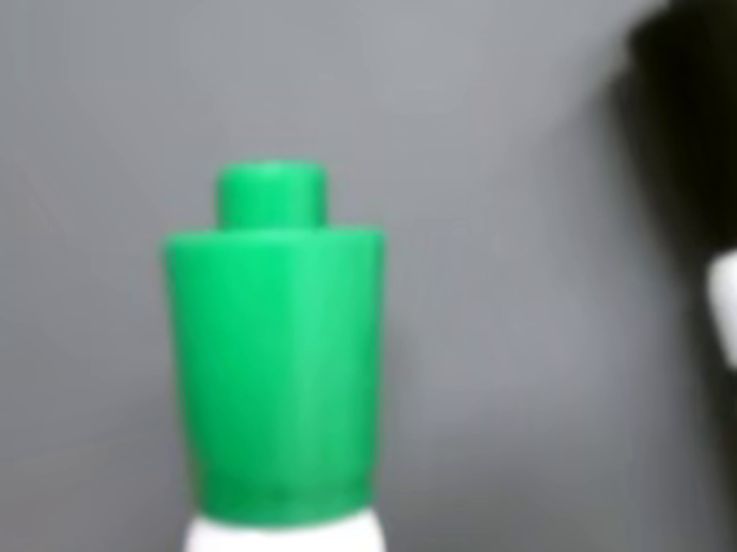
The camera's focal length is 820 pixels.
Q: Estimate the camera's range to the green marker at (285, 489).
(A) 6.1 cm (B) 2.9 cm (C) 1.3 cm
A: (A)
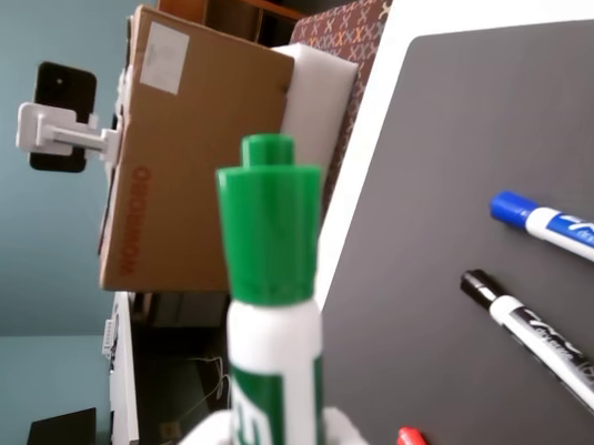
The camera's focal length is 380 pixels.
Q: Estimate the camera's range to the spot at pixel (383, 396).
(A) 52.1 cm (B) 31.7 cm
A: (B)
